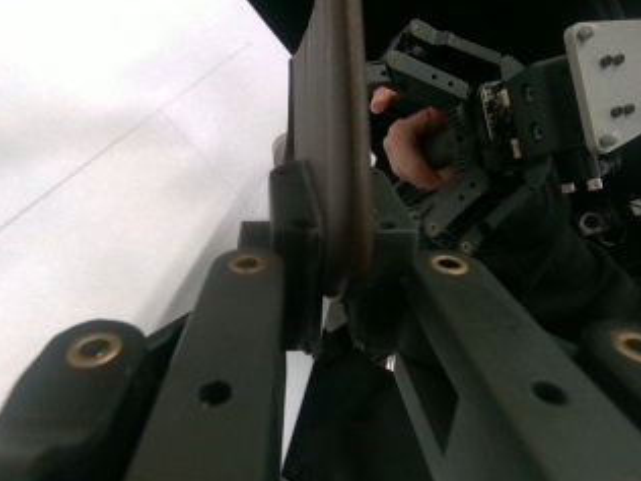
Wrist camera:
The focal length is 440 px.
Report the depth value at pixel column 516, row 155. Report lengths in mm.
241 millimetres
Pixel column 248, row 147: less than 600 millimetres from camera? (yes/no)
yes
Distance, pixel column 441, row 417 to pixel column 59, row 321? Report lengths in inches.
7.5 inches
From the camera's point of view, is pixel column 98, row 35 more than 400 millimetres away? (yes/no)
no
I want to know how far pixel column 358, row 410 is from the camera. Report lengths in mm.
359 millimetres
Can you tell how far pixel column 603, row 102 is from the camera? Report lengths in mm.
201 millimetres
